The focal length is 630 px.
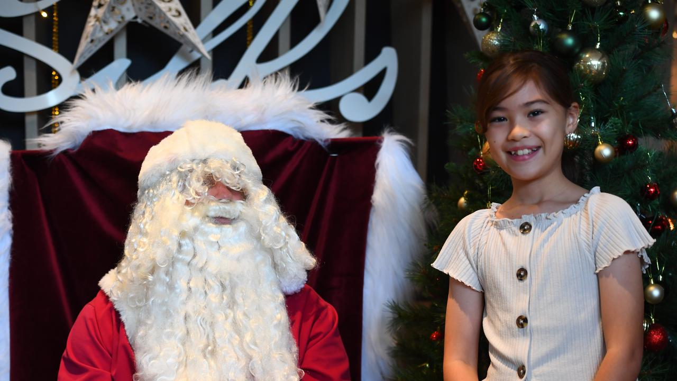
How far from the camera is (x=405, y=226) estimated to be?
7.69ft

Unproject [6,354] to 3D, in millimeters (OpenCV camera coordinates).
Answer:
(-1151, 568, 2188)

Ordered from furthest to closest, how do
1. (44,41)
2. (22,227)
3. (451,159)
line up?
(451,159) > (44,41) > (22,227)

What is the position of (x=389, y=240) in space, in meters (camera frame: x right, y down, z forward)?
(0.19, 0.19, 2.34)

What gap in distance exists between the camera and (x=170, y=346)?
1752 millimetres

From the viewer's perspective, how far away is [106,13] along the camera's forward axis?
268 centimetres

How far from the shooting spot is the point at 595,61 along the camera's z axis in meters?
1.75

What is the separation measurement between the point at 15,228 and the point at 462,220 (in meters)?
1.56

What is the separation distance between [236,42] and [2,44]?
1034 millimetres

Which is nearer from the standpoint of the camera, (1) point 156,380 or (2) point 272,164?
(1) point 156,380

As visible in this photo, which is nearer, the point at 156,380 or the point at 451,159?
the point at 156,380

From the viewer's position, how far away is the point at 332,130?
8.04ft

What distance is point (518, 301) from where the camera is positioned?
4.99 feet

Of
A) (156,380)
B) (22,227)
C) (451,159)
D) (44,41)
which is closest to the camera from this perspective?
(156,380)

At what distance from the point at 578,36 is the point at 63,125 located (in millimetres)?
1749

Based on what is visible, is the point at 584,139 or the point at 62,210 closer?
the point at 584,139

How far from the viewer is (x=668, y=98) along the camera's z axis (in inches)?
73.6

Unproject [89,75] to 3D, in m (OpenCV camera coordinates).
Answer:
(-1.17, -0.54, 2.96)

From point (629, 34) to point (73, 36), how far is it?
2.36 m

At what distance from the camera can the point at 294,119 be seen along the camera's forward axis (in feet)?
7.71

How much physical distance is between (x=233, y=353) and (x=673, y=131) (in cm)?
141

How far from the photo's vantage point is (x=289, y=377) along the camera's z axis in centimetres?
178

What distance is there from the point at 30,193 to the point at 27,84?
766 millimetres
